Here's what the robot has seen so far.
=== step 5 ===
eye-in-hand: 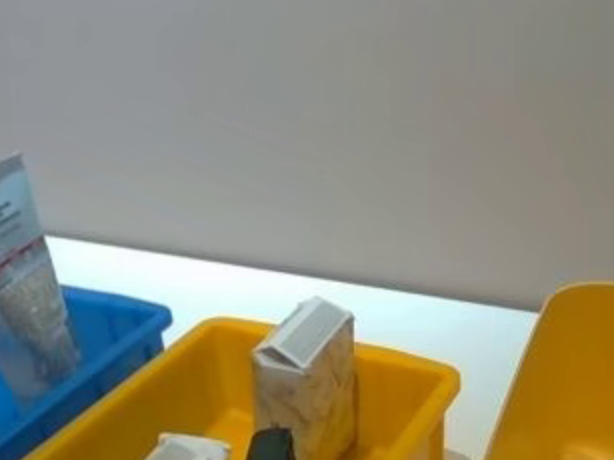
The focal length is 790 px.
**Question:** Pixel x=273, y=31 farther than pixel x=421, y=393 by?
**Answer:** Approx. 0.196 m

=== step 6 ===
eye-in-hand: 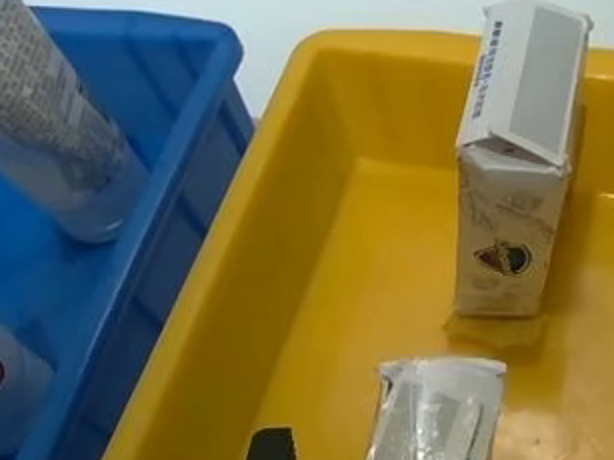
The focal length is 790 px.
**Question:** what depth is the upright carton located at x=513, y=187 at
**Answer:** Approx. 0.228 m

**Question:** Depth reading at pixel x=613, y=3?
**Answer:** Approx. 0.390 m

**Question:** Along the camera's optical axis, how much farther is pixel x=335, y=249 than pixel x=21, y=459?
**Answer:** Approx. 0.095 m

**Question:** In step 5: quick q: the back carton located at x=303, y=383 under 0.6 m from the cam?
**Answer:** Yes

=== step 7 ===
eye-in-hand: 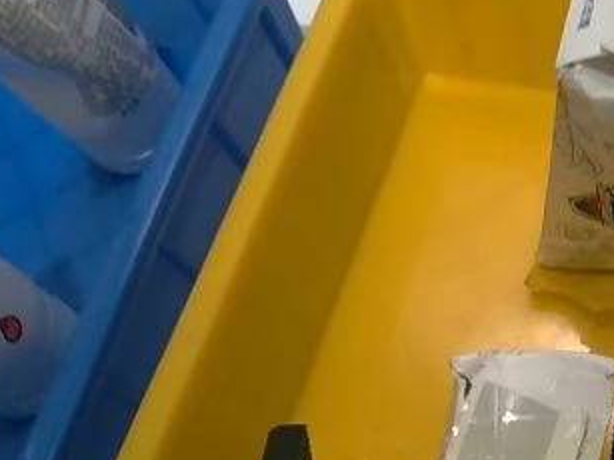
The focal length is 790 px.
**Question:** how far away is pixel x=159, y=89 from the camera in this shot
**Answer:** Approx. 0.319 m

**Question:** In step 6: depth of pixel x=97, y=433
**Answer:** Approx. 0.280 m

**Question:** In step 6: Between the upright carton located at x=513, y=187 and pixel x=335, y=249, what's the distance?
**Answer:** Approx. 0.130 m

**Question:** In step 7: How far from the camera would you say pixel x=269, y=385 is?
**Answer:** Approx. 0.248 m

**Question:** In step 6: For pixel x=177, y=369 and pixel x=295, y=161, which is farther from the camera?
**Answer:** Pixel x=295, y=161

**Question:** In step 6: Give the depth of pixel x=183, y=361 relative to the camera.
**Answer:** Approx. 0.261 m

